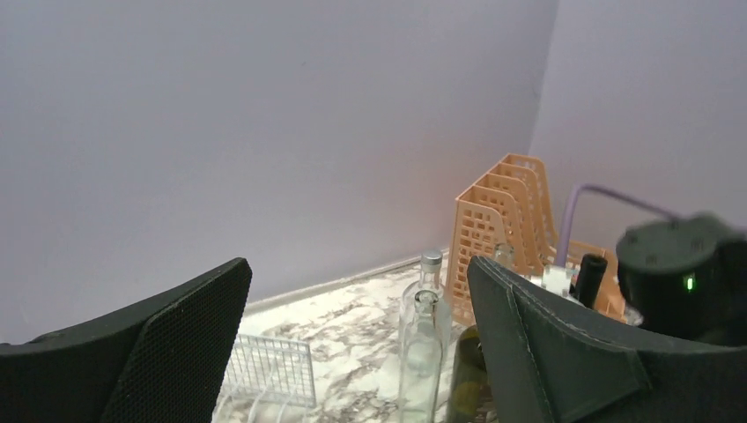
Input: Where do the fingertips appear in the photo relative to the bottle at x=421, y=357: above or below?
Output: Above
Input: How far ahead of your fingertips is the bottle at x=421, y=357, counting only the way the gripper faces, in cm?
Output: About 9.6 cm
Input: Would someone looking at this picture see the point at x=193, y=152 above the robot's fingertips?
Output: Yes
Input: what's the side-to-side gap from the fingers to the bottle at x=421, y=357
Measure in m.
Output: Right 0.066 m
